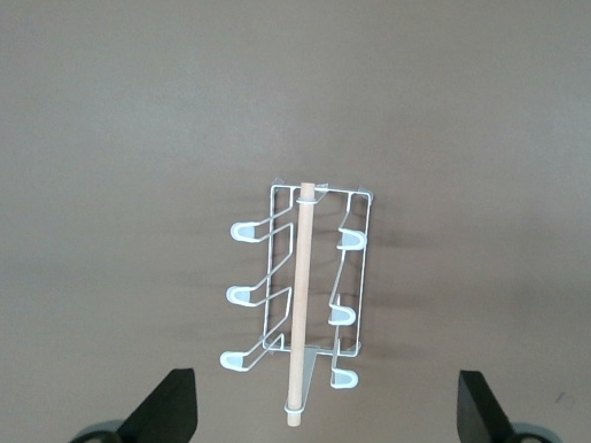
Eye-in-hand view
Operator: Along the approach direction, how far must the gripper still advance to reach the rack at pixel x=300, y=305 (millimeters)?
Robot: 272
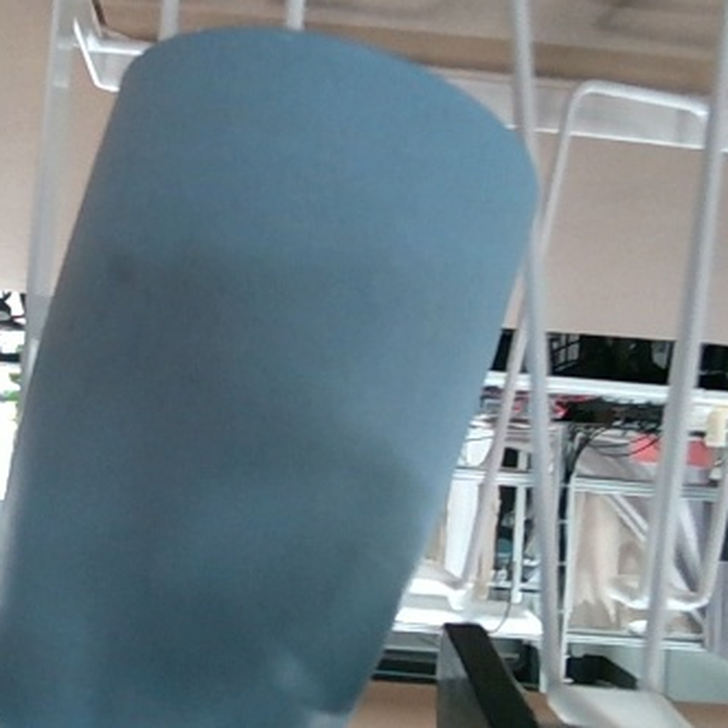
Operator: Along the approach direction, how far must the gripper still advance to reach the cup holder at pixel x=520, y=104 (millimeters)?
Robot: 47
